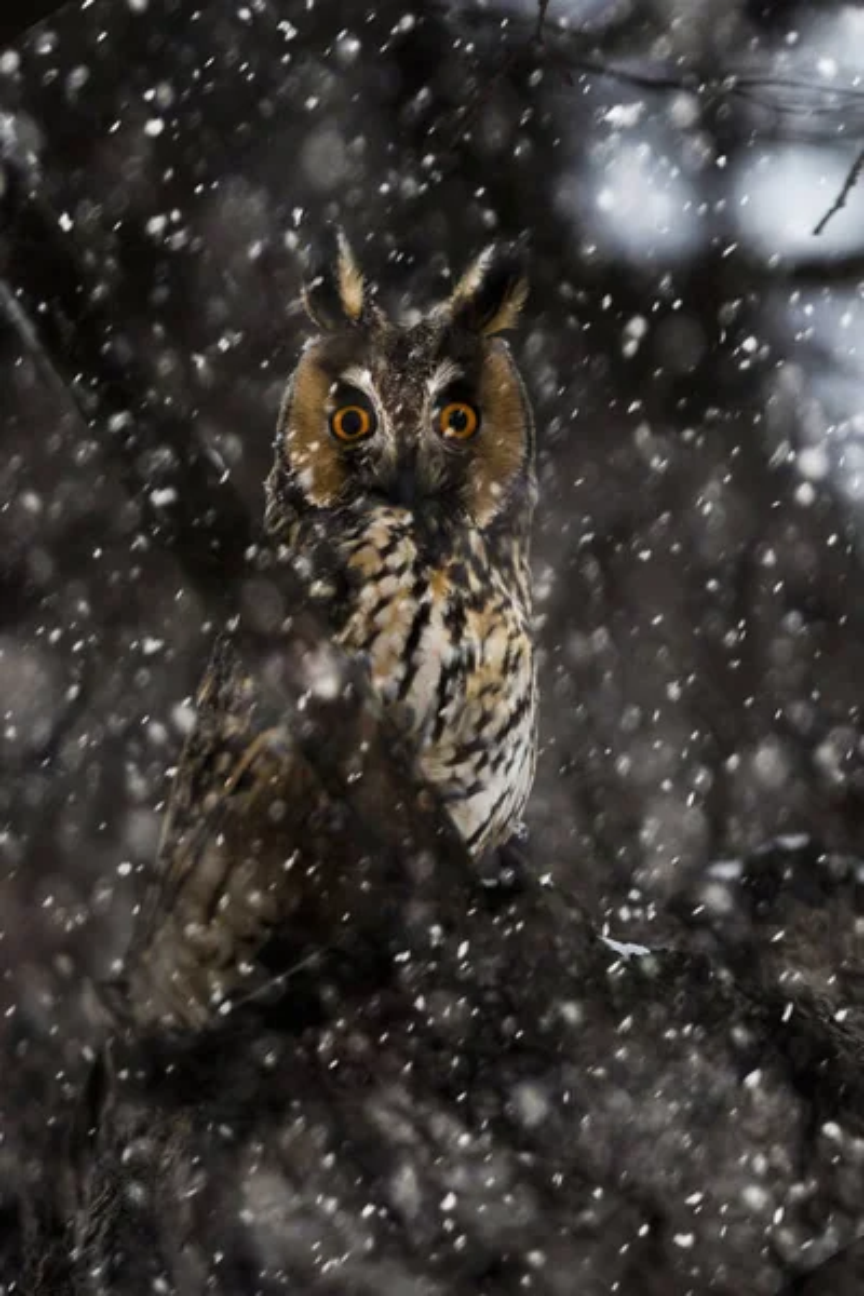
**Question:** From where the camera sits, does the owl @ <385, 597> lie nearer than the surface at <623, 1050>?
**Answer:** no

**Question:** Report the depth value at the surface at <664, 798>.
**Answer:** 127.8 cm

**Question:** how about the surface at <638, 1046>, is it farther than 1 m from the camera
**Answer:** no

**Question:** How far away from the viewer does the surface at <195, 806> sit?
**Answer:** 91.1 cm

